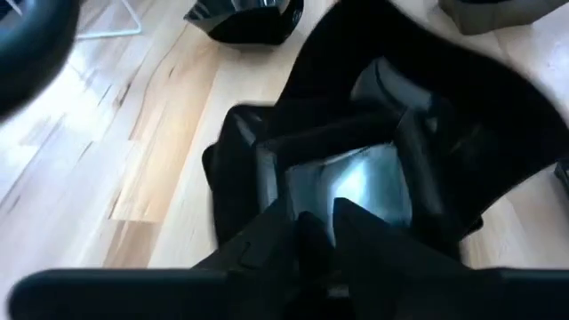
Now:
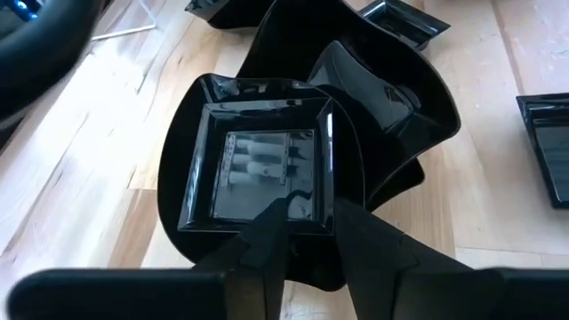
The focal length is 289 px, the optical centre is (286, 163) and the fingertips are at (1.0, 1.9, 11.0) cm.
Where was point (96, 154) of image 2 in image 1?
[67, 175]
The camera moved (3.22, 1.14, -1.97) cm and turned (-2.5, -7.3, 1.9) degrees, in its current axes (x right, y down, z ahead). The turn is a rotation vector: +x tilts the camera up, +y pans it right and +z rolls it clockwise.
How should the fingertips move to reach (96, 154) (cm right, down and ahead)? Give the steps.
In image 1: (67, 175)
Lens distortion: small
With the camera's turn undone = (67, 175) rotated by (2.5, 7.3, -1.9) degrees = (121, 168)
Parallax in x = 121 - 96 = 25 px
Pixels from centre = 121 - 286 = -165 px
Depth = (focal length × move right - pixels from centre × move ahead) / parallax = (289 × 3.22 - (-165) × (-1.97)) / 25 = (930.58 - 325.05) / 25 = 605.53 / 25 = 24.2 cm
Right of the camera ≈ -16.1 cm
Down from the camera ≈ -0.8 cm
Offset = (right, down, depth) - fingertips = (-16.1, -0.8, 24.2) - (1.0, 1.9, 11.0) = (-17.1, -2.7, 13.2) cm
Is that point where the fingertips would close? no
